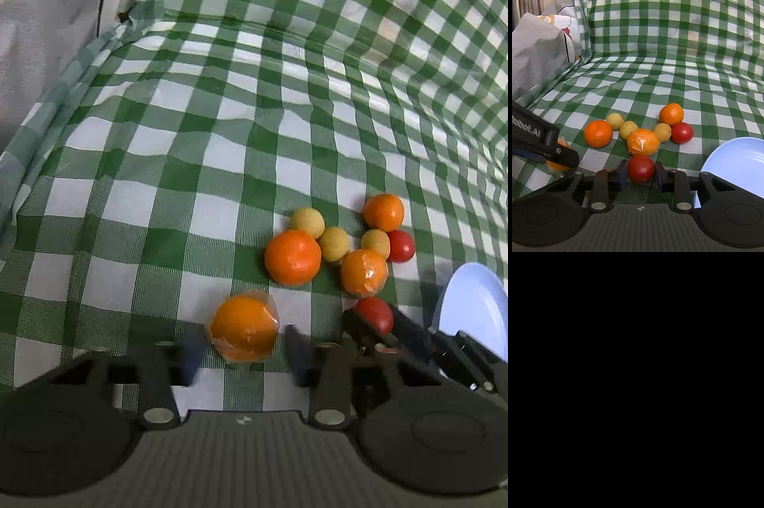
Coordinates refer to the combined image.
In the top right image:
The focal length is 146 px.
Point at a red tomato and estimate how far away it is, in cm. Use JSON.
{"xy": [641, 168], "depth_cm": 13.2}
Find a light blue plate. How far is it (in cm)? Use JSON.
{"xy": [755, 174], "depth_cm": 14.8}
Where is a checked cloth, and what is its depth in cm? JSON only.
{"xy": [681, 39], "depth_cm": 36.4}
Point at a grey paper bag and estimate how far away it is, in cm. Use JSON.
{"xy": [526, 58], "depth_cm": 22.4}
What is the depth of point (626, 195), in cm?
14.8
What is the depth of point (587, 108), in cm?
24.5
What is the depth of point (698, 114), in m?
0.237
